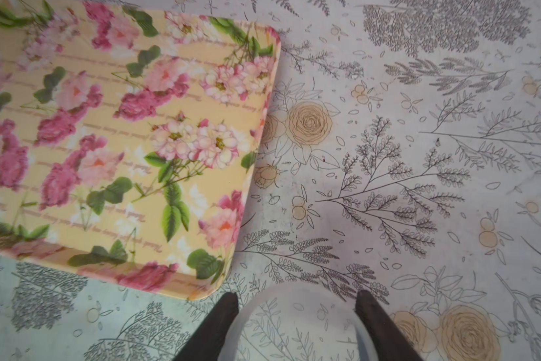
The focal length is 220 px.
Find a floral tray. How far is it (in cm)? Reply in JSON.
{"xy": [127, 95], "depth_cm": 19.7}
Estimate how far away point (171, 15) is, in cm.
20.6
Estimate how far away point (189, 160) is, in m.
0.18
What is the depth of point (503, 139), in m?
0.18
